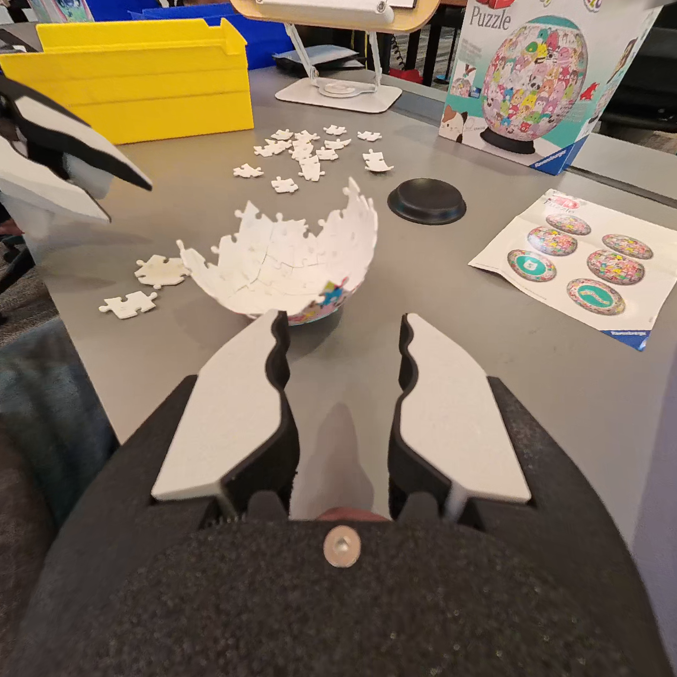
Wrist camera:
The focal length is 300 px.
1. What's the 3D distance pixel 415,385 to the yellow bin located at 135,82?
55.0 cm
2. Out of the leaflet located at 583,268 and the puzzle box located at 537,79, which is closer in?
the leaflet
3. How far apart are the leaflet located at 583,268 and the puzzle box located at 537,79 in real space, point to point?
25.8 cm
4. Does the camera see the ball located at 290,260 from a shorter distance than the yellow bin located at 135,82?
yes
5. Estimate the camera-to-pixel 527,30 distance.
34.0 cm
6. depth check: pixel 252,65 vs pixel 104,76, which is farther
pixel 252,65
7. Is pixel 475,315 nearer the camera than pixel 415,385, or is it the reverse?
pixel 415,385
